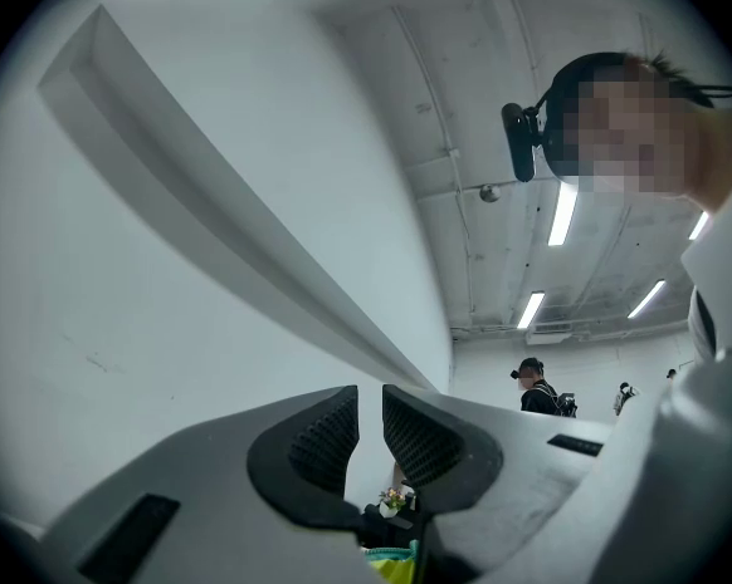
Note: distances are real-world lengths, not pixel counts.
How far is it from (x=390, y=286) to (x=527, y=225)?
230.5cm

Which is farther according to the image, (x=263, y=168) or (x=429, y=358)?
(x=429, y=358)

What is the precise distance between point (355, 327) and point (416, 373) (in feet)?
2.94

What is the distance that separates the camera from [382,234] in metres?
0.98

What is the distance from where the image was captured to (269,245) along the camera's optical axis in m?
0.50

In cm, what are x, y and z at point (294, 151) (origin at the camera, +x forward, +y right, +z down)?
(46.0, -20.7, -40.9)

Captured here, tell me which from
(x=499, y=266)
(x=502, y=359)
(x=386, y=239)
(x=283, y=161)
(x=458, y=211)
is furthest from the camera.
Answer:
(x=502, y=359)

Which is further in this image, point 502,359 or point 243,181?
point 502,359

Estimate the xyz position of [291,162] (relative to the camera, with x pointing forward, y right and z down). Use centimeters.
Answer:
(44.9, -20.8, -35.9)

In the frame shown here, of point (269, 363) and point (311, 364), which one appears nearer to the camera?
point (269, 363)

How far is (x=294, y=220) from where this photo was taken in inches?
17.99

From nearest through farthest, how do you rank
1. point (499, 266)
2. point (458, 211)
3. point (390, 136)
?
1. point (390, 136)
2. point (458, 211)
3. point (499, 266)

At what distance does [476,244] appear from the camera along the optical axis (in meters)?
2.35

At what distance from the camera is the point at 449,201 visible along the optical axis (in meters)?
1.85

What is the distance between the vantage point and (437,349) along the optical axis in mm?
2169

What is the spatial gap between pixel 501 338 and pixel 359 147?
5.29m

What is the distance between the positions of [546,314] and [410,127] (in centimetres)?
455.8

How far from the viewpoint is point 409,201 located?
65.13 inches

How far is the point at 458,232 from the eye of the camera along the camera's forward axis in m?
2.16

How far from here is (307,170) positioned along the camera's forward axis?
506 mm

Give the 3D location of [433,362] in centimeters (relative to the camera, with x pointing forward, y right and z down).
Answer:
(190.1, 72.0, 75.8)

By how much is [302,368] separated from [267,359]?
14.8 cm

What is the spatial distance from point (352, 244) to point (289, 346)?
1.395ft
